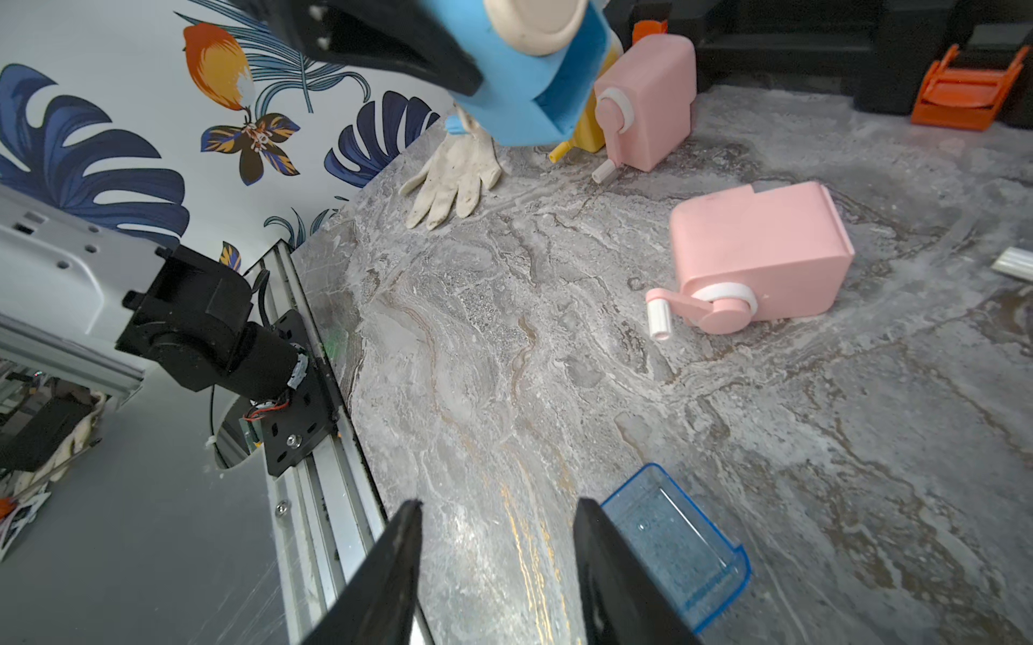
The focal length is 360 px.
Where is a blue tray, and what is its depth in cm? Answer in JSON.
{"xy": [701, 572], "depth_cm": 17.8}
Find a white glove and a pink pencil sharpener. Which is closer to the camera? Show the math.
White glove: pixel (460, 164), depth ~ 47.1 cm
Pink pencil sharpener: pixel (762, 249), depth ~ 19.4 cm
Compare the depths: 19.4 < 47.1
Closer to the camera: pink pencil sharpener
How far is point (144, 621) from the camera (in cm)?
29.5
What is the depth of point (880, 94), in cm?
25.3
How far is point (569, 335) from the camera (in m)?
0.279
